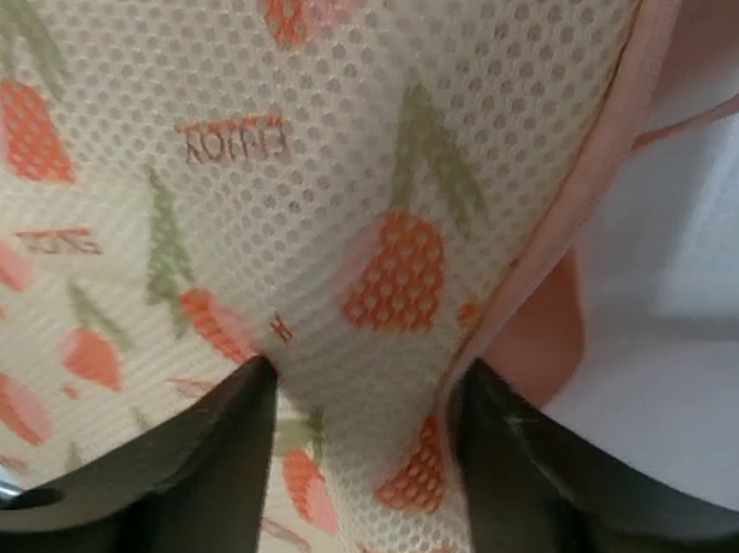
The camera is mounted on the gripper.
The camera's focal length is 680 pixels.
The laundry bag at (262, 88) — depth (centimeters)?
10.7 centimeters.
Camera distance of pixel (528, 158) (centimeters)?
I'd say 9.9 centimeters.
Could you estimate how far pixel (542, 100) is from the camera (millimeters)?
94 millimeters.
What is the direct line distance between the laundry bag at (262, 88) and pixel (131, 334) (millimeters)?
That's roughly 77 millimeters.
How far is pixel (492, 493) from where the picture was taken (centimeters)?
It's about 10.7 centimeters away.
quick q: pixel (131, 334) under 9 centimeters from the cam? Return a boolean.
False
